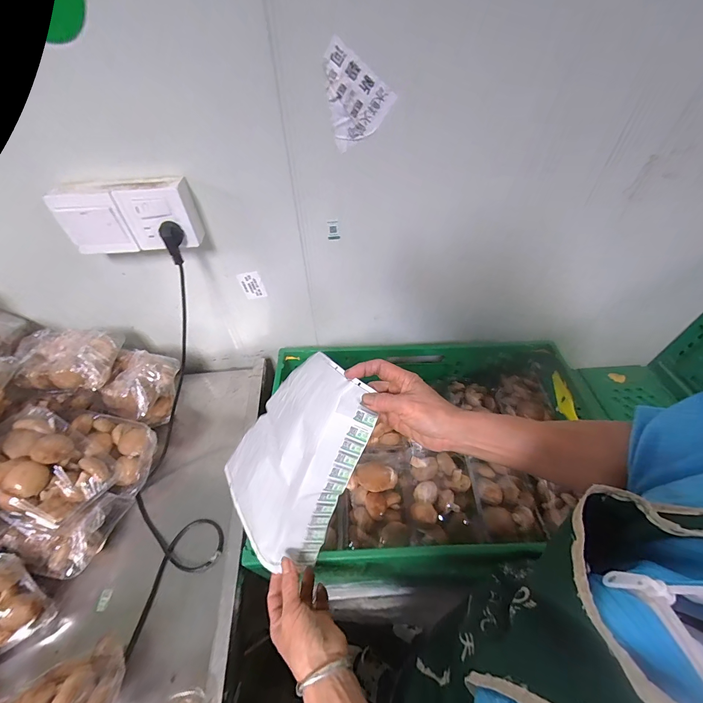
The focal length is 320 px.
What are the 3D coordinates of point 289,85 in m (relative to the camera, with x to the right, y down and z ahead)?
(-0.074, -0.321, 0.388)

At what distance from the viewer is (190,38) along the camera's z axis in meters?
0.358

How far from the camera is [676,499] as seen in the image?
0.743ft

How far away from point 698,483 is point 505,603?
21.9 centimetres

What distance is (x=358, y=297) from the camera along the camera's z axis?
646mm

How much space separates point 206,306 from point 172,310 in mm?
62

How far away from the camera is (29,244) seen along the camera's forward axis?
506mm

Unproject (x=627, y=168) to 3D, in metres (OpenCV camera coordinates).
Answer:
(0.452, -0.299, 0.528)

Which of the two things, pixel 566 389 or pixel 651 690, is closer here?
pixel 651 690

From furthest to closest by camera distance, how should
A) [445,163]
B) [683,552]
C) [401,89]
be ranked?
[445,163]
[401,89]
[683,552]

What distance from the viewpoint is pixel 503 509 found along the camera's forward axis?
0.561 m

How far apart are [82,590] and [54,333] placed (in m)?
0.415

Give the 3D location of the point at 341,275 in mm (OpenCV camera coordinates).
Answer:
(-18, -142, 600)

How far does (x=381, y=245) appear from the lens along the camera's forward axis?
0.573m

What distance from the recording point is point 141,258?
1.737 ft

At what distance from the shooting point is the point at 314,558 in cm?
42.8

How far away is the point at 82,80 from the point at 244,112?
19.2cm

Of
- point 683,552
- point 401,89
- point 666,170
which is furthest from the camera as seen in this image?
point 666,170

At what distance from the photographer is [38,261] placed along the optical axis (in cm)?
52.7

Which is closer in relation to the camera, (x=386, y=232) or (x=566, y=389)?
(x=386, y=232)

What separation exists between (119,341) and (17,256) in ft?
0.619

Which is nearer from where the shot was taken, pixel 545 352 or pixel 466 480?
pixel 466 480

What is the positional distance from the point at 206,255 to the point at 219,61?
10.21 inches
